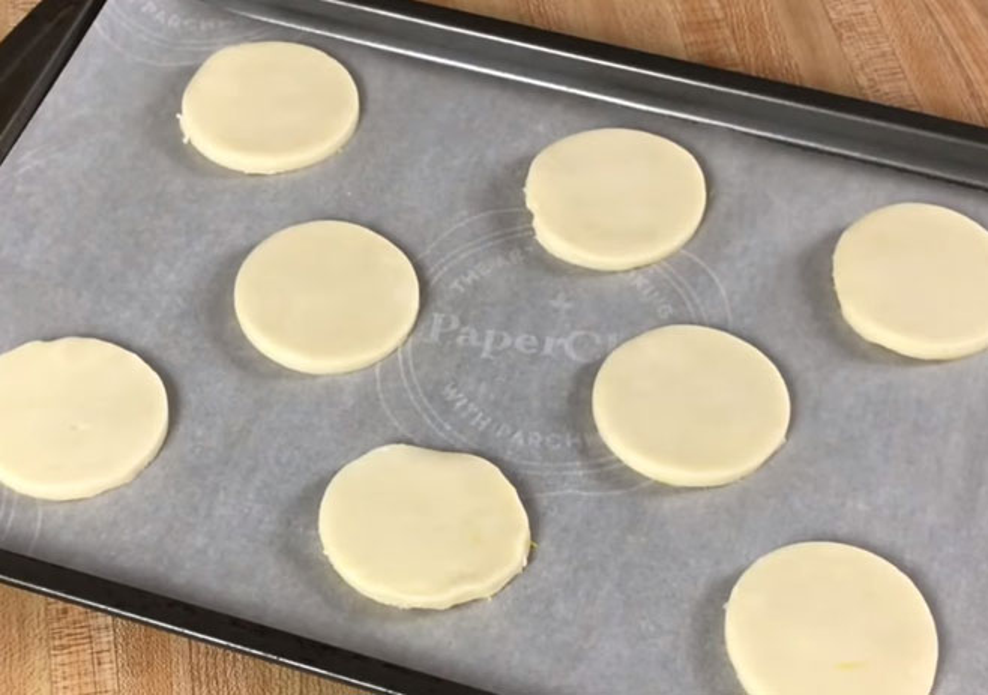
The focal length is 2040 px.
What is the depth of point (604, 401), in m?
0.705
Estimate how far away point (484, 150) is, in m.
0.776
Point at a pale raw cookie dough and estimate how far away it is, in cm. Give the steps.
Position in the image: (424, 527)
Edges: (320, 514), (530, 541)
Size in the image = sqrt((530 - 320)^2 + (541 - 514)^2) = 212 px
Actual size: about 7.0 cm
Distance = focal length * actual size / size in the image = 2040 * 7.0 / 212 = 67.4 cm
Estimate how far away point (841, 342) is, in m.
0.726
